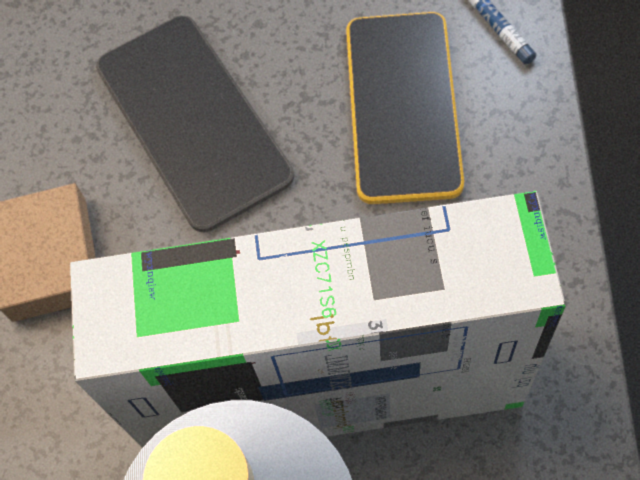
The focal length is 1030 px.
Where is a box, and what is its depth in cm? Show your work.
Position in the image: (326, 319)
Edges: (74, 368), (562, 293)
Size in the image = √((562 - 74)² + (368 - 293)²) = 494 px
True size ≈ 21.8 cm
Depth = focal length · true size / size in the image = 1030 · 21.8 / 494 = 45.5 cm
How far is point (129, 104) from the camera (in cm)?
70.2
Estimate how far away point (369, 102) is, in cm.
69.0
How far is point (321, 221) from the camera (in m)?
0.67
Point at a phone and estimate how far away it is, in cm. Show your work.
Position in the image: (194, 123)
Edges: (145, 151), (242, 92)
Size in the image = √((242 - 145)² + (151 - 92)²) = 114 px
True size ≈ 7.8 cm
Depth = focal length · true size / size in the image = 1030 · 7.8 / 114 = 70.5 cm
